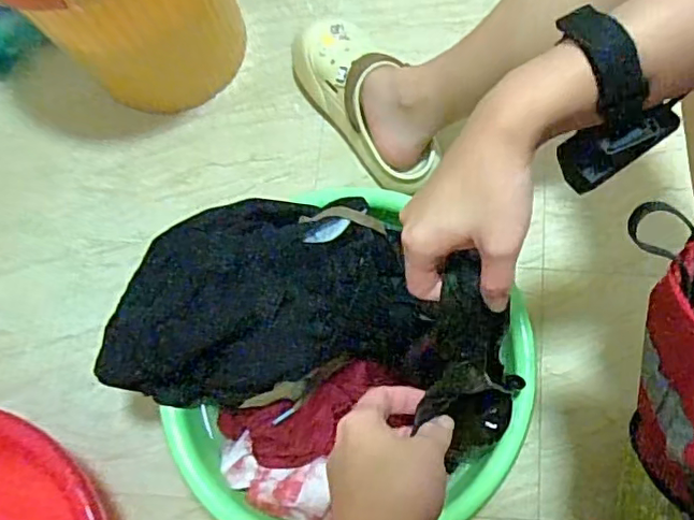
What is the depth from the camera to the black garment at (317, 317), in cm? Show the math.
Edge pixels: (120, 297), (523, 388)
True size across the view ≈ 39.9 cm
Size in the image = sqrt((523 - 120)^2 + (388 - 297)^2) = 413 px
Focal length ≈ 620 px
Distance from the camera = focal length * true size / size in the image = 620 * 39.9 / 413 = 59.9 cm
